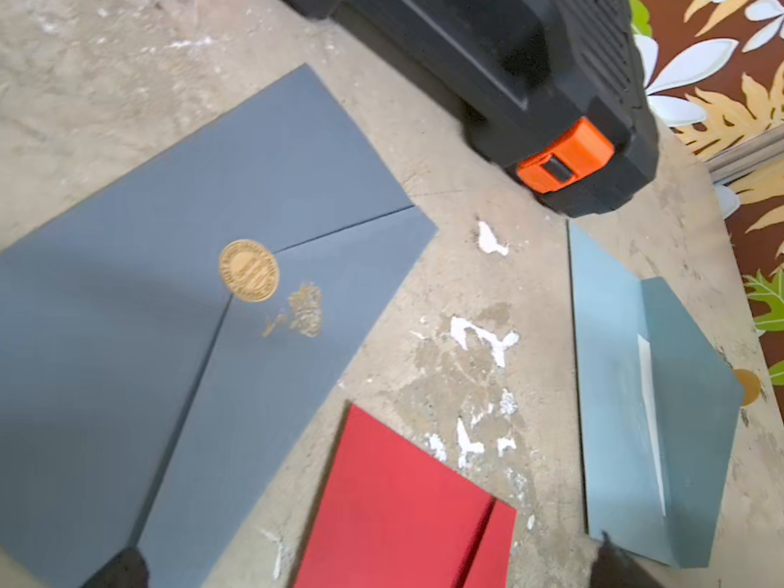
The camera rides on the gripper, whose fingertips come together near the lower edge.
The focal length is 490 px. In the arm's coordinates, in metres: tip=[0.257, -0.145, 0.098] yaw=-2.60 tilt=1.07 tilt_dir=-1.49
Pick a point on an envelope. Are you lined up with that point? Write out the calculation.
Envelope: at (93, 400)
Spot straight below the gripper: (208, 563)
Gap right in the image ≈ -0.043 m
Gap up in the image ≈ 0.043 m
Image right, in the arm's axes = (cos(yaw), sin(yaw)) = (cos(-2.60), sin(-2.60)) = (-0.857, -0.516)
Image up, in the arm's axes = (-sin(yaw), cos(yaw)) = (0.516, -0.857)
Move = gap right · image right + gap up · image up = -0.043 · (-0.857, -0.516) + 0.043 · (0.516, -0.857) = (0.059, -0.015) m
New position = tip + move = (0.257, -0.145) + (0.059, -0.015) = (0.316, -0.160) m
Length of the move = √(0.059² + (-0.015)²) = 0.061 m
Lined up (within 0.02 m)? 0.061 ≥ 0.02, so no
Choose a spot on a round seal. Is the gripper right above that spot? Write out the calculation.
Round seal: at (247, 264)
Spot straight below the gripper: (208, 563)
Gap right in the image ≈ 0.000 m
Gap up in the image ≈ 0.101 m
Image right, in the arm's axes = (cos(yaw), sin(yaw)) = (cos(-2.60), sin(-2.60)) = (-0.857, -0.516)
Image up, in the arm's axes = (-sin(yaw), cos(yaw)) = (0.516, -0.857)
Move = gap right · image right + gap up · image up = 0.000 · (-0.857, -0.516) + 0.101 · (0.516, -0.857) = (0.052, -0.087) m
New position = tip + move = (0.257, -0.145) + (0.052, -0.087) = (0.309, -0.232) m
Length of the move = √(0.052² + (-0.087)²) = 0.101 m
Lined up (within 0.02 m)? 0.101 ≥ 0.02, so no
